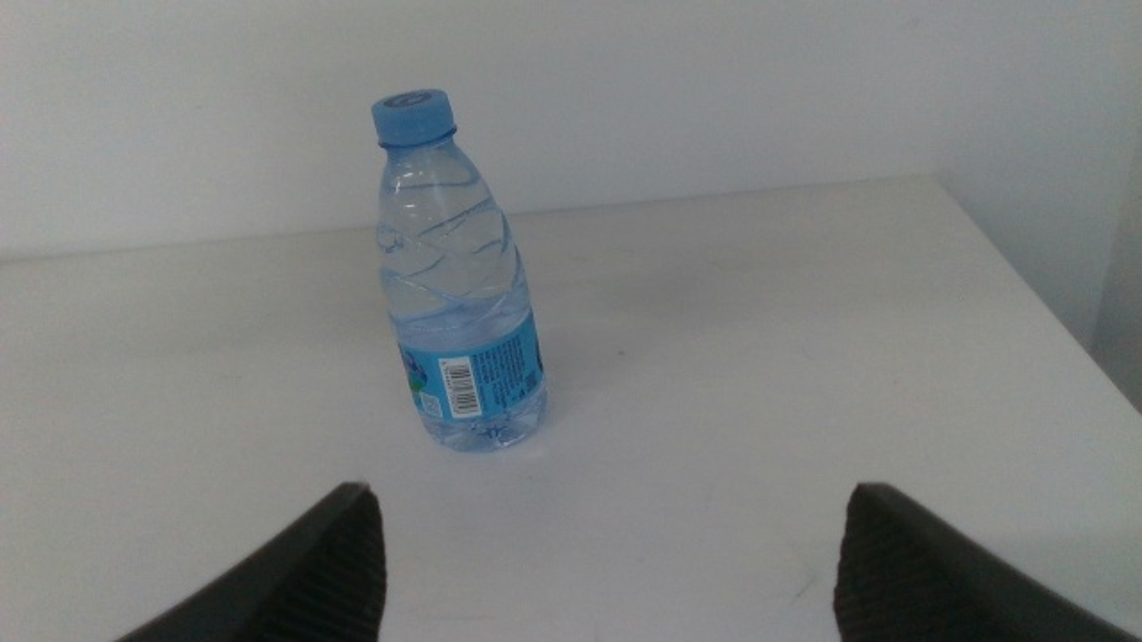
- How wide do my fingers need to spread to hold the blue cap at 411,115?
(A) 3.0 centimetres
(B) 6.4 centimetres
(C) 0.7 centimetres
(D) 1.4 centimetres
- A
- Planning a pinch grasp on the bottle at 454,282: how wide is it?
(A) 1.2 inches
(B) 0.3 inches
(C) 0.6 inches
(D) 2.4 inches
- D
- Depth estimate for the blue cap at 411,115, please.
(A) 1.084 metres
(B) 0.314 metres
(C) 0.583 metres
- B
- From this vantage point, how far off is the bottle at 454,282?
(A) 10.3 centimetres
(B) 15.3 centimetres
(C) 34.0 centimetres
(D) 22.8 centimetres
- C
